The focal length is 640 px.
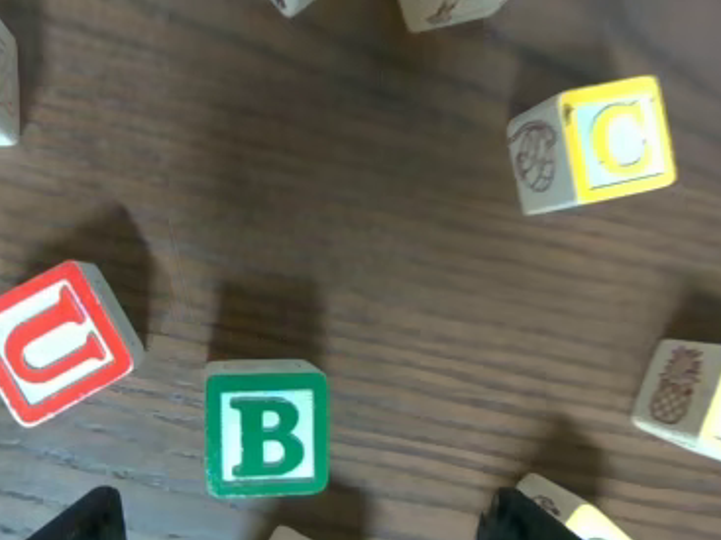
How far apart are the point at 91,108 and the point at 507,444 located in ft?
0.517

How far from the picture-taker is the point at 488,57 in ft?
0.661

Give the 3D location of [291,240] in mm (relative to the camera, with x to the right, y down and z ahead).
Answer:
(-20, -8, 185)

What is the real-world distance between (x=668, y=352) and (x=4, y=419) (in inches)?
7.80

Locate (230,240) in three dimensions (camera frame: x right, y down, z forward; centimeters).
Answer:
(-3.7, -0.8, 18.1)

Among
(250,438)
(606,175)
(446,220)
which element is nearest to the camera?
(250,438)

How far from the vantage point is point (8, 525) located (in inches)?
6.47

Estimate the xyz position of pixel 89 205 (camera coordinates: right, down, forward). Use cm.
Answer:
(-7.6, -1.8, 17.2)

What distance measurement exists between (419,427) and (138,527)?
0.087m

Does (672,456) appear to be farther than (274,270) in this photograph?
Yes

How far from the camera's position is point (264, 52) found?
18.5 cm

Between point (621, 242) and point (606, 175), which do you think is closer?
point (606, 175)

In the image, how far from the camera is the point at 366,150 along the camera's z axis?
191 mm

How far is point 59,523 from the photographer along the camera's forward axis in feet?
0.249

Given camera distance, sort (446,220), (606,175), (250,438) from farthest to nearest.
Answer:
(446,220) → (606,175) → (250,438)

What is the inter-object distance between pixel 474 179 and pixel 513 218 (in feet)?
0.057

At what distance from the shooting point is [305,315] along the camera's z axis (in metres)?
0.186

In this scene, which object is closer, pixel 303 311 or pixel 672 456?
pixel 303 311

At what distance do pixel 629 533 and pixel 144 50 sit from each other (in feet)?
0.687

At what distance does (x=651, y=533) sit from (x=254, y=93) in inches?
7.32

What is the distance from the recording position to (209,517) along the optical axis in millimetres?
178

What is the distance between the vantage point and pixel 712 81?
0.220 meters

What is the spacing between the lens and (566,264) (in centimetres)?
20.6
